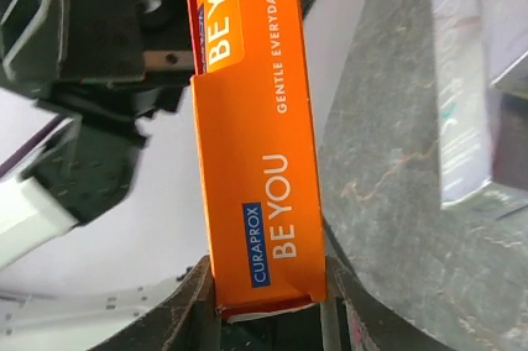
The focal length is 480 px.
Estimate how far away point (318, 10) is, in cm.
64.2
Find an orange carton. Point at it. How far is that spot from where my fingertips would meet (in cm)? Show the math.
Where the fingertips would meet: pixel (274, 266), depth: about 14.9 cm
Orange carton: pixel (256, 145), depth: about 12.7 cm
Forward = object depth - fingertip depth = 12.7 - 14.9 = -2.2 cm
Right of the fingertips: about -0.4 cm
Down from the fingertips: about -3.5 cm
Distance = sqrt(forward^2 + right^2 + down^2) = sqrt((-2.2)^2 + (-0.4)^2 + (-3.5)^2) = 4.2 cm
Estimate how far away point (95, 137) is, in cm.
32.1
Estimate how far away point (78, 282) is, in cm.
74.2
